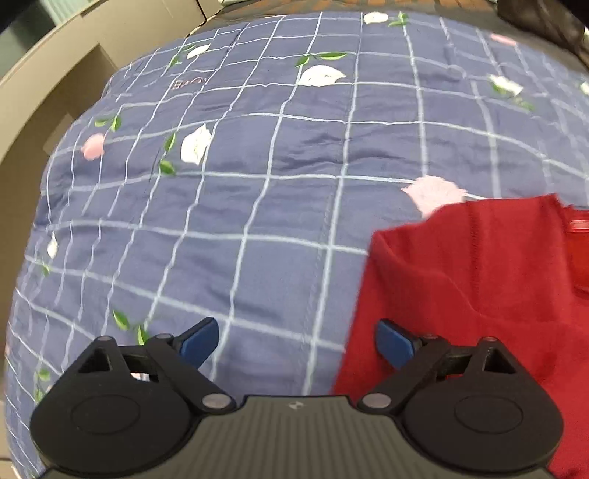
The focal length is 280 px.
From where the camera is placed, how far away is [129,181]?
28.9 cm

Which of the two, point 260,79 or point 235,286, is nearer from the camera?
point 235,286

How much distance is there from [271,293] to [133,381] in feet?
0.461

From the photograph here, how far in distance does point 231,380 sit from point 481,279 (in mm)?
190

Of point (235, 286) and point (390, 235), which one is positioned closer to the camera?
point (390, 235)

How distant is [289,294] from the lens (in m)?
0.195

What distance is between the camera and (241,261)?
0.697 ft

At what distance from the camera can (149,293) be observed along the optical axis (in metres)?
0.222

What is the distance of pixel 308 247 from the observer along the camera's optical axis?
204 mm

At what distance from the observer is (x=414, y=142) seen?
0.700ft

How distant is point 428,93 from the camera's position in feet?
0.749

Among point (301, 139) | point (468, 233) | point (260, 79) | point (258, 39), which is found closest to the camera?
point (468, 233)

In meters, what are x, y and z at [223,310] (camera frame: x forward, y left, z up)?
(0.201, 0.056, -0.041)

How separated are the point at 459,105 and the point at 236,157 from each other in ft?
0.774

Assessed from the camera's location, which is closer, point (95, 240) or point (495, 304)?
point (495, 304)

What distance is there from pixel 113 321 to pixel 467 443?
0.283 metres

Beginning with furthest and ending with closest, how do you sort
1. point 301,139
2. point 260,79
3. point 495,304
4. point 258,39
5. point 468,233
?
point 258,39 → point 260,79 → point 301,139 → point 468,233 → point 495,304

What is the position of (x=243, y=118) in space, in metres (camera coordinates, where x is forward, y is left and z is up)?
(0.267, 0.058, 0.149)

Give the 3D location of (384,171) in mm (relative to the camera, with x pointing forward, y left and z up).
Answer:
(212, -73, 70)

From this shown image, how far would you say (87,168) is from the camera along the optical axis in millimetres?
314

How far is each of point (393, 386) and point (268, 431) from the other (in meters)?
0.036

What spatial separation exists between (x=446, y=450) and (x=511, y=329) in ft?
0.493

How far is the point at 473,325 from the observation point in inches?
5.73
